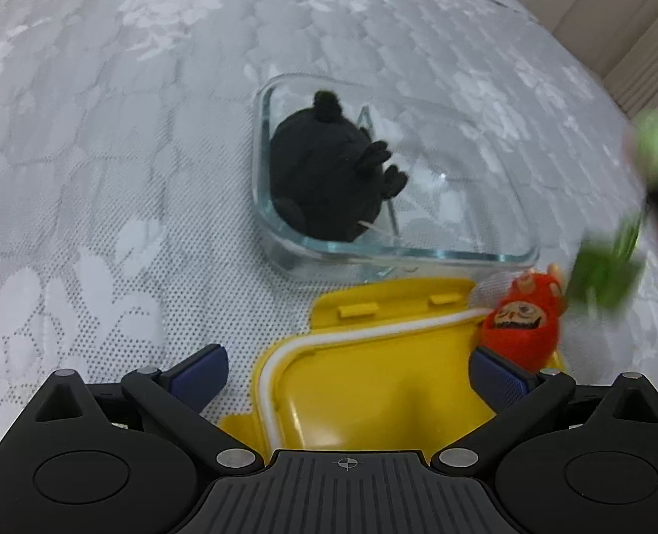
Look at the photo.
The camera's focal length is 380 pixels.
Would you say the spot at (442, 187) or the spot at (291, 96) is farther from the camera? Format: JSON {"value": "spot at (442, 187)"}
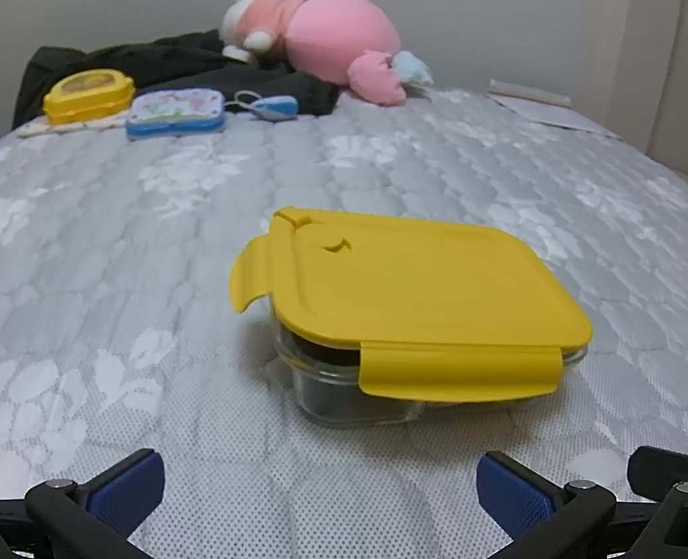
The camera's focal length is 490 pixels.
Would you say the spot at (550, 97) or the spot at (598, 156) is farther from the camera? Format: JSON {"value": "spot at (550, 97)"}
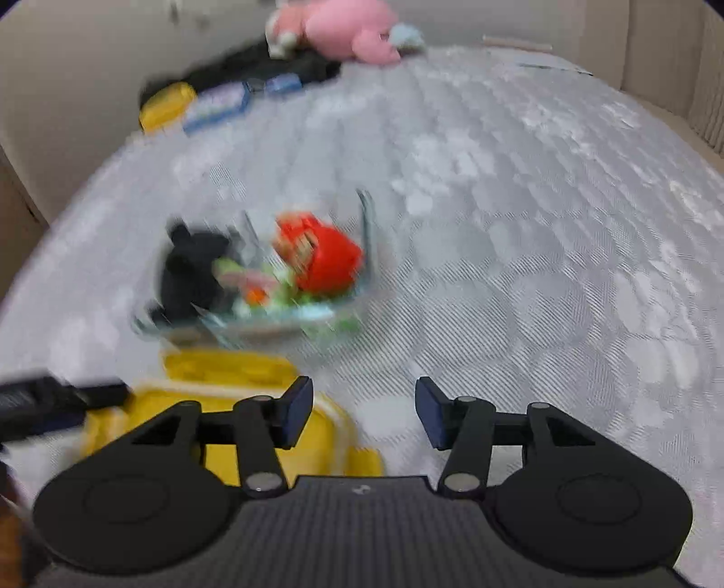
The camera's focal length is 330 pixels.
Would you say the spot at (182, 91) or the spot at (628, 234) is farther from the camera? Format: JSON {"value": "spot at (182, 91)"}
